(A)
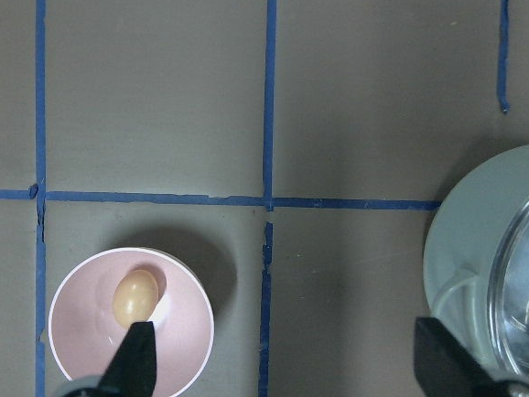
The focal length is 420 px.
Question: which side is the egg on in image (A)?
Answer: left

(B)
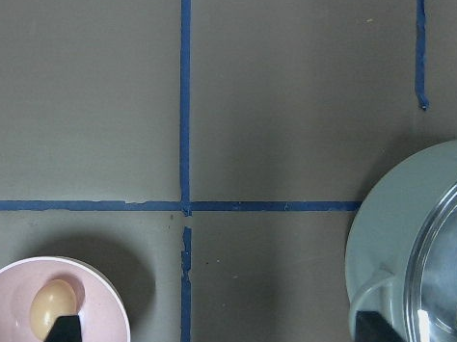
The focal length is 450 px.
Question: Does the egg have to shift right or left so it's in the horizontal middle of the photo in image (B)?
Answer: right

